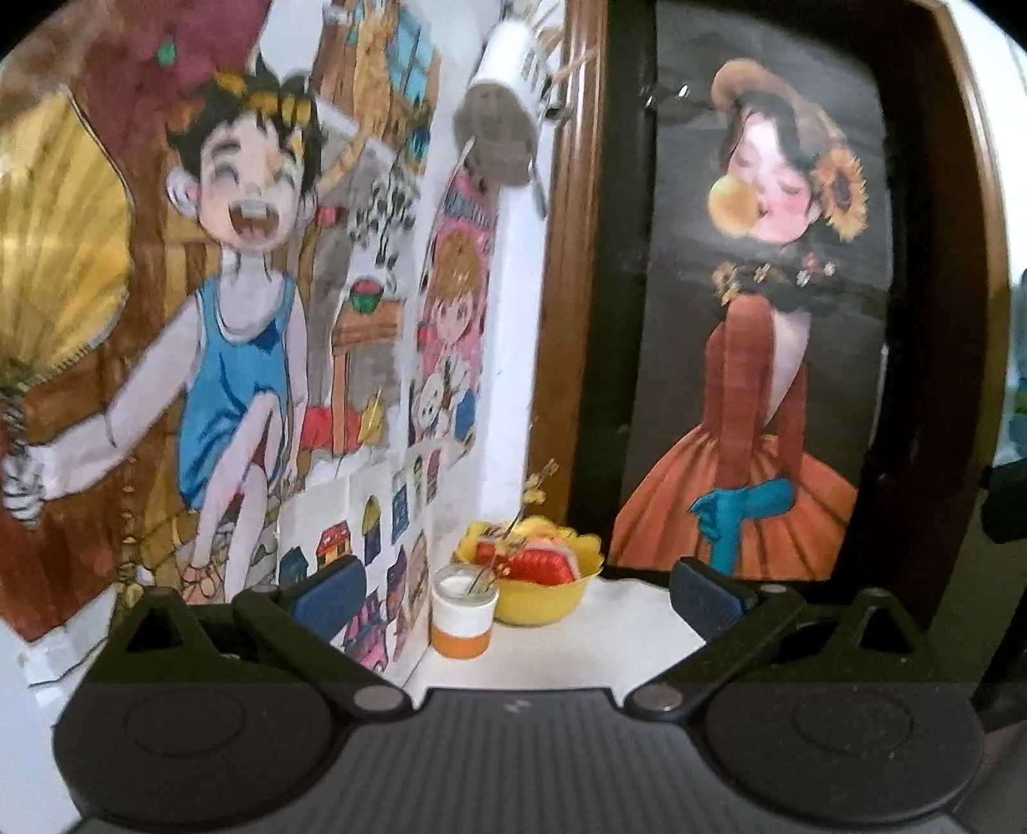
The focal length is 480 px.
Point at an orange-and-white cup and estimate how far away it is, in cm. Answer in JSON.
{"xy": [461, 618], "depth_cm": 55.2}
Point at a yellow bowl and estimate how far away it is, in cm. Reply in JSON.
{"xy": [526, 604], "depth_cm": 62.6}
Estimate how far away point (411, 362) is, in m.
0.45
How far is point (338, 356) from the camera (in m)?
0.31
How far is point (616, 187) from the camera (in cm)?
87.2
